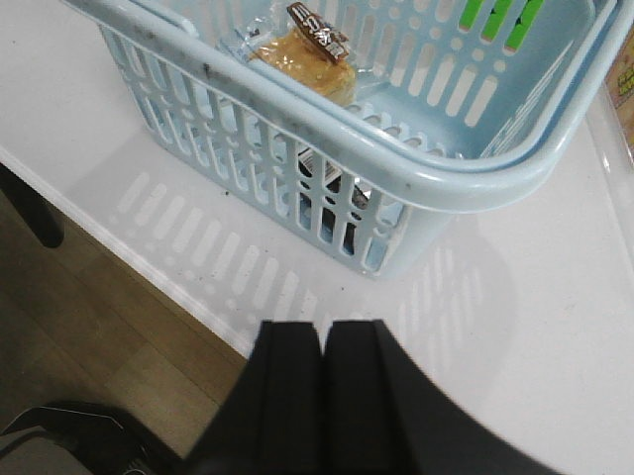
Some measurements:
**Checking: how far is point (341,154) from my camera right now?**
Roughly 0.216 m.

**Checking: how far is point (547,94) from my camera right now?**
Roughly 0.246 m.

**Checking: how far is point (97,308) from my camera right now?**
Roughly 1.149 m.

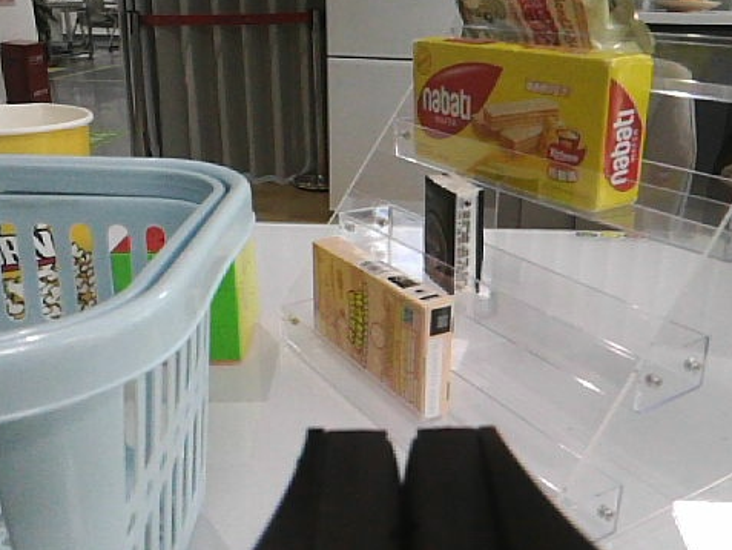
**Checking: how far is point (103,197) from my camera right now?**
Roughly 0.391 m.

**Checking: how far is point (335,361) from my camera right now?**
Roughly 0.578 m.

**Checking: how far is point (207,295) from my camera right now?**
Roughly 0.266 m.

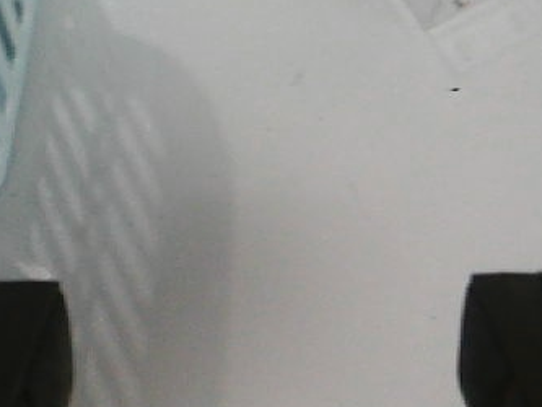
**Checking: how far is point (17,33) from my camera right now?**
Roughly 0.311 m.

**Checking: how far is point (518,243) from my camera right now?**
Roughly 0.348 m.

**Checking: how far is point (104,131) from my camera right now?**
Roughly 0.346 m.

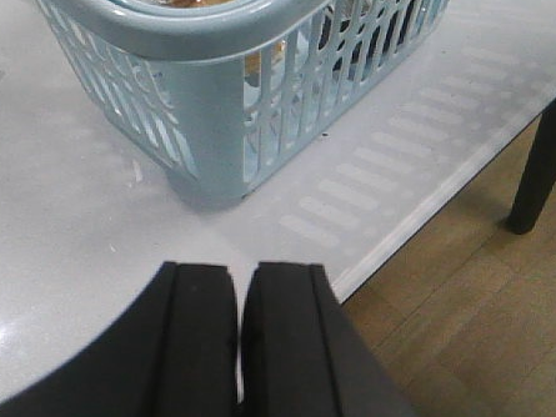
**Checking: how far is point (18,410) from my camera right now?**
Roughly 0.068 m.

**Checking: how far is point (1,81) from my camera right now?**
Roughly 0.482 m.

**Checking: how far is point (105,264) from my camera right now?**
Roughly 0.392 m.

